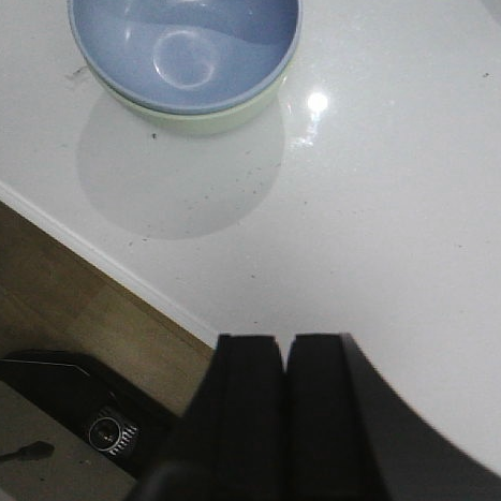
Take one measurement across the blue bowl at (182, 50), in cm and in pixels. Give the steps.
True span ≈ 12.2 cm
Edge pixels: (80, 50), (294, 50)
Span in pixels = 294 - 80 = 214 px
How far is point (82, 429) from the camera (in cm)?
90.9
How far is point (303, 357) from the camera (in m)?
0.11
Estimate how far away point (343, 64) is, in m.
0.39
